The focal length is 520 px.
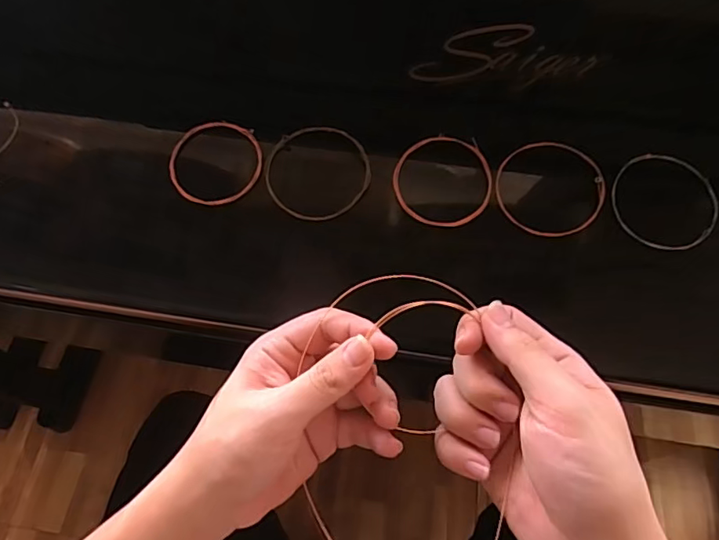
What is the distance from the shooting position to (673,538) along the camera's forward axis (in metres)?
0.973

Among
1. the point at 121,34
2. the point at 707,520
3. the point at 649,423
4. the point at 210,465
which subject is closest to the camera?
the point at 210,465

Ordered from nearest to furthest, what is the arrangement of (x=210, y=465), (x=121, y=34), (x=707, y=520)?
(x=210, y=465), (x=121, y=34), (x=707, y=520)

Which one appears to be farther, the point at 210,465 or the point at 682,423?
the point at 682,423

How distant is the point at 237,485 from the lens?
239mm

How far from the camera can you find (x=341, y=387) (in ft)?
0.802

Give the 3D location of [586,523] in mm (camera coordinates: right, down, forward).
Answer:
(93, 105, 220)

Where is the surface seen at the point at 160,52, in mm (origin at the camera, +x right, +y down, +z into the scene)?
(-267, -290, 687)

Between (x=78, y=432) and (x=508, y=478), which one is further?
(x=78, y=432)

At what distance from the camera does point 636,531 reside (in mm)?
217

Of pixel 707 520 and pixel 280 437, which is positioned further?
pixel 707 520

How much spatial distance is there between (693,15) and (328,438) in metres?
0.624

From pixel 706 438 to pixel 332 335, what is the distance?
112.0 centimetres

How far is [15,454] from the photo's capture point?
40.18 inches

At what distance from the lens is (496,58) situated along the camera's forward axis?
36.3 cm

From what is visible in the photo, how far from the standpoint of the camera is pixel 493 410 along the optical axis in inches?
9.94

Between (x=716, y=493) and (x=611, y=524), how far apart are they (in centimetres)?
100.3

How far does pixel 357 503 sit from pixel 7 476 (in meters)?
0.695

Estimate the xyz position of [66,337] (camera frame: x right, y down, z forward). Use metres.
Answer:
(-0.643, 0.149, 1.114)

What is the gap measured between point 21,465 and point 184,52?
2.866 feet

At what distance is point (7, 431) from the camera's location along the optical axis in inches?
40.59

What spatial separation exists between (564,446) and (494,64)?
0.852ft

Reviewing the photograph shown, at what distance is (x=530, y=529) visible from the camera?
242 mm
